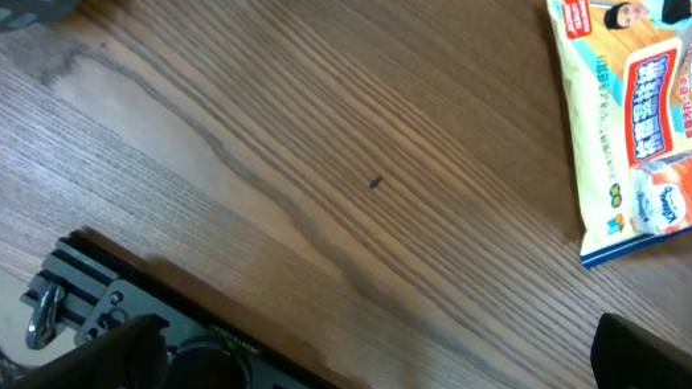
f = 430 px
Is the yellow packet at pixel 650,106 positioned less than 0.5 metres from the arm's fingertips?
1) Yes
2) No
1) Yes
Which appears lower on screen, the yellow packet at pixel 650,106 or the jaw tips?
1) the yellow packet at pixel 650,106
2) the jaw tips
2) the jaw tips
